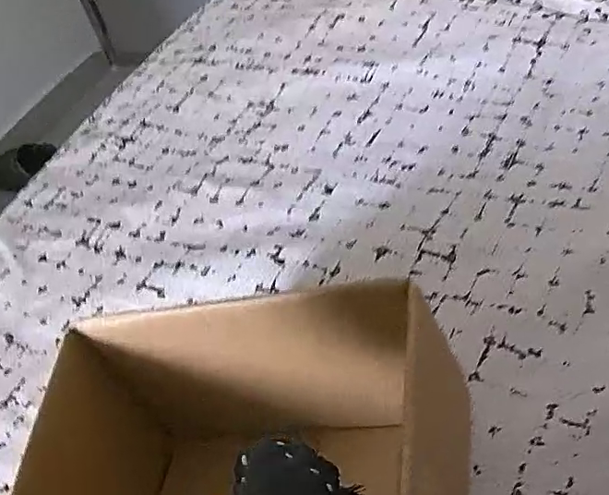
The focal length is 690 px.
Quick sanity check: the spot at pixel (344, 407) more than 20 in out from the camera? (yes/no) No.
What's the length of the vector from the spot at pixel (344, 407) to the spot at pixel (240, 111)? Approximately 31.5 cm.
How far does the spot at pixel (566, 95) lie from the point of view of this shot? Approximately 45.9 cm.
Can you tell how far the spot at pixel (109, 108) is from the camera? Approximately 59.3 cm.
